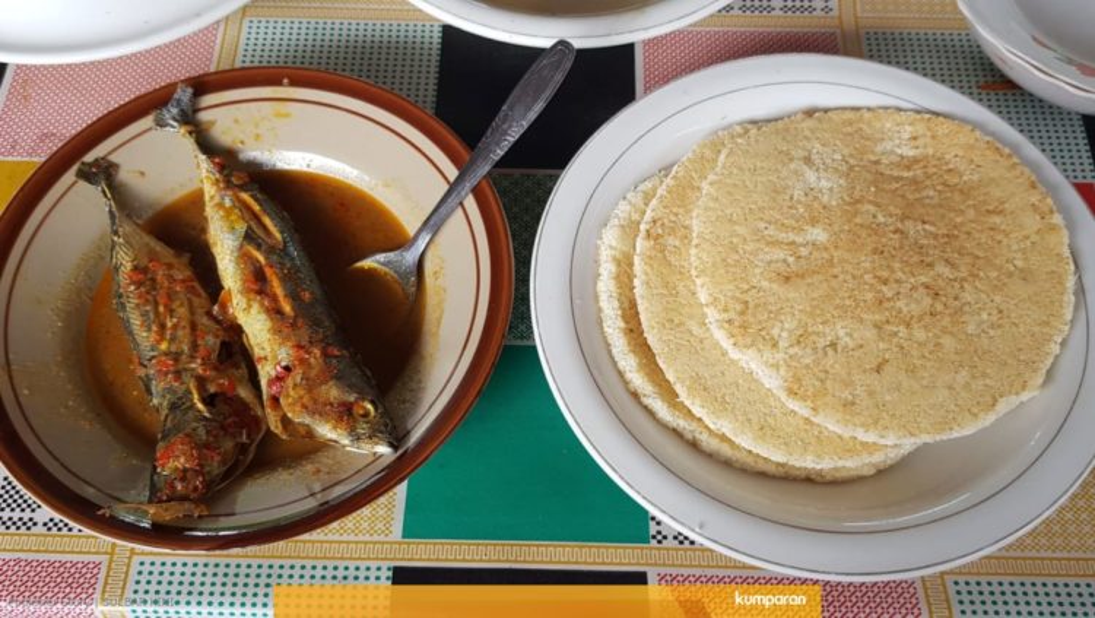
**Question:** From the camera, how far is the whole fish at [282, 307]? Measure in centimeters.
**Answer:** 46.9

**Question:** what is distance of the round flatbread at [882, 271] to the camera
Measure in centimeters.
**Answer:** 40.6

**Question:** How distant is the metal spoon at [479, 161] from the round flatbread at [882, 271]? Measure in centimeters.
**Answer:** 17.8

